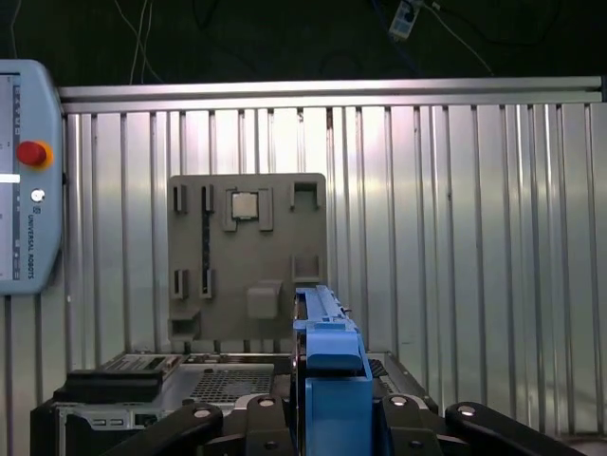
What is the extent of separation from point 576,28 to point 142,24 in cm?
158.3

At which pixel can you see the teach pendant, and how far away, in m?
(27,180), 0.469 m

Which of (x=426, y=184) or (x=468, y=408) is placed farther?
(x=426, y=184)

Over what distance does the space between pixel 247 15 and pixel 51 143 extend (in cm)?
110.0

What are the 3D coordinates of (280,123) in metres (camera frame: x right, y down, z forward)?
(-0.028, -0.147, 0.512)

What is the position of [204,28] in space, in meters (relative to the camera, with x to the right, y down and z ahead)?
(-0.347, -0.731, 1.338)

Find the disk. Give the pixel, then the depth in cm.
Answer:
(331,351), 12.3 cm

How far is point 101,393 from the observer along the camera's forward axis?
1.139 feet

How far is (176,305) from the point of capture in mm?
494

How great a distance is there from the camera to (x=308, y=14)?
1340 mm

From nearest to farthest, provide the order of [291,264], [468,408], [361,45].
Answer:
[468,408] → [291,264] → [361,45]

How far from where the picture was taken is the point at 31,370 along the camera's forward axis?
49.9 cm

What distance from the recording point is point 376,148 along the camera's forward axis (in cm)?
51.4

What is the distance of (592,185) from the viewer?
0.518 m

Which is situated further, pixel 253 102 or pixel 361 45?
pixel 361 45

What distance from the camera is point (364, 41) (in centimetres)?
134.4

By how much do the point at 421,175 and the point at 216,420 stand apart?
1.538ft

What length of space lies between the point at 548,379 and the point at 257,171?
48.9cm

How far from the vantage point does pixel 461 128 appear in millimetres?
517
